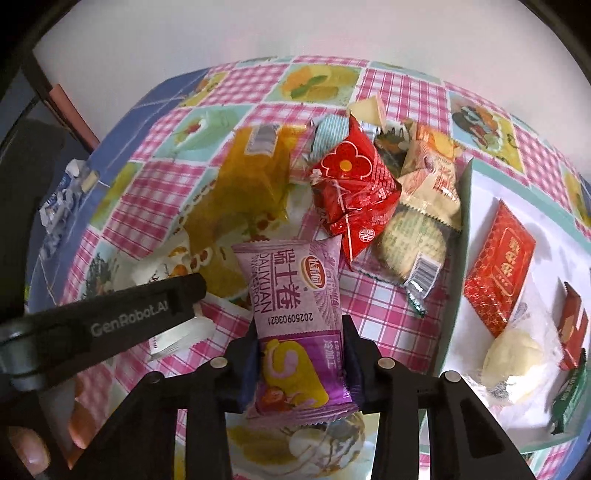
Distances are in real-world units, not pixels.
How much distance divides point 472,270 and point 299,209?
0.463ft

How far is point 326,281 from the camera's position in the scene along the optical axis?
101 millimetres

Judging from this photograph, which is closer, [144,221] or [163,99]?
[144,221]

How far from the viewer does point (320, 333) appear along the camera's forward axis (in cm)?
8.8

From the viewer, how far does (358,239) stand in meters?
0.127

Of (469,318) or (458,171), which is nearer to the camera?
(469,318)

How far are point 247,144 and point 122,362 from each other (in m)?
0.223

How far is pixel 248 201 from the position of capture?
0.511 ft

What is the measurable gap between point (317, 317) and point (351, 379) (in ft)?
0.096

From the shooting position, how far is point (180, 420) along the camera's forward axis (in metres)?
0.127

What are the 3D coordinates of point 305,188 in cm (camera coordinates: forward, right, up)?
(18.3, 0.5, 6.0)

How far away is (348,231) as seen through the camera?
124mm

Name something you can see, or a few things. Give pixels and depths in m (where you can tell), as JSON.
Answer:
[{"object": "red flower packet", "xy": [351, 185], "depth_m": 0.119}, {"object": "round biscuit pack", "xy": [410, 240], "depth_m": 0.130}, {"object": "white tray", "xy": [547, 222]}, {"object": "purple roll packet", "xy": [292, 288], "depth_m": 0.097}, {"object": "beige packet", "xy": [432, 174], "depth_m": 0.135}, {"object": "yellow see-through packet", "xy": [244, 185]}]

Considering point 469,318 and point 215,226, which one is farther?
point 215,226

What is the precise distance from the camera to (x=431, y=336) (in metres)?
0.130

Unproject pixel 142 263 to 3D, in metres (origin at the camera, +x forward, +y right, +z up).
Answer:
(0.149, -0.124, -0.003)

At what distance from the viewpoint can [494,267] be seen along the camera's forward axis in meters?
0.123

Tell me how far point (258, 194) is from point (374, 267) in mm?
92
